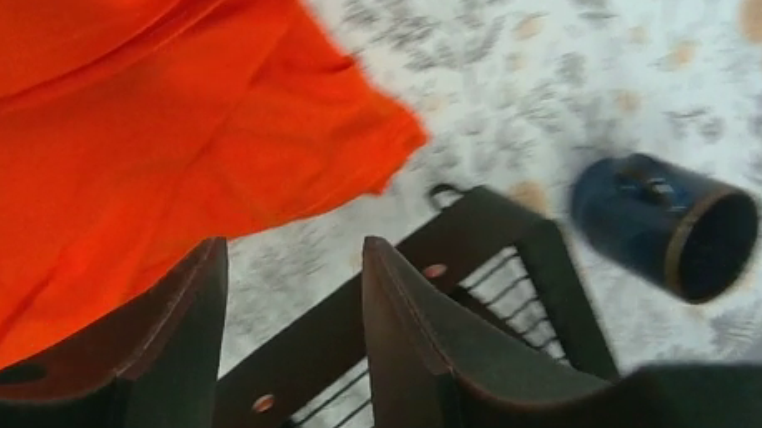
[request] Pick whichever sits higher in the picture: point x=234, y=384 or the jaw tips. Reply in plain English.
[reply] The jaw tips are higher in the picture.
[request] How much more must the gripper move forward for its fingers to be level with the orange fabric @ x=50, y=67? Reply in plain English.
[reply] Looks like 109 mm.
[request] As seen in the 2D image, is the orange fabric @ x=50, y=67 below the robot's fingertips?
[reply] No.
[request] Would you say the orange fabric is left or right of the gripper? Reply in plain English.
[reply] That's left.
